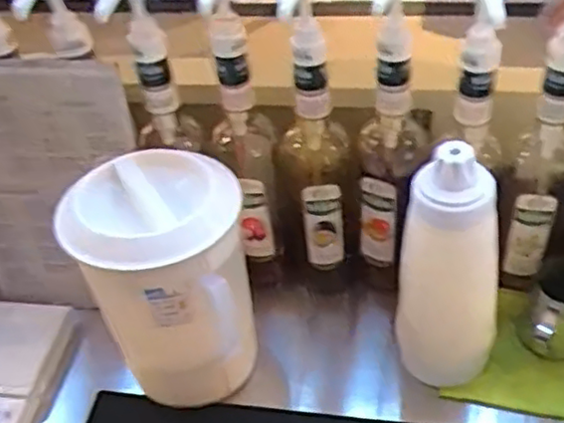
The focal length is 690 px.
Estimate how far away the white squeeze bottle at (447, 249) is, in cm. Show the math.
Endpoints: (452, 139), (444, 388)
Physical span: about 23.4 cm
Span in the image = sqrt((452 - 444)^2 + (388 - 139)^2) = 249 px
Distance = focal length * physical span / span in the image = 690 * 23.4 / 249 = 64.8 cm
